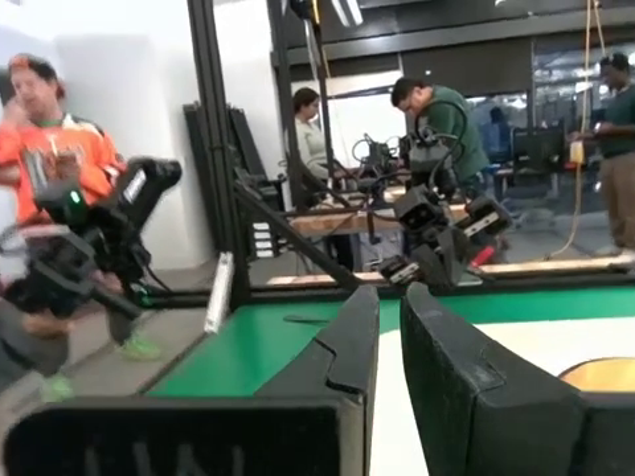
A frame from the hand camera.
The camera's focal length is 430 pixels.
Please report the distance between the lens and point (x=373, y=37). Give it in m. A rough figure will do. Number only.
4.7
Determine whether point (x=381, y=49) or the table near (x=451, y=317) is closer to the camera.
table near (x=451, y=317)
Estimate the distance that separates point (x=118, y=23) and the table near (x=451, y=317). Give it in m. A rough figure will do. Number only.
5.1
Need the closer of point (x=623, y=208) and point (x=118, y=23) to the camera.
point (x=623, y=208)
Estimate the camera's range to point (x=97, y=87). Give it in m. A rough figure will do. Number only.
4.4
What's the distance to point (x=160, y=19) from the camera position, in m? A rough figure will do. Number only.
4.4
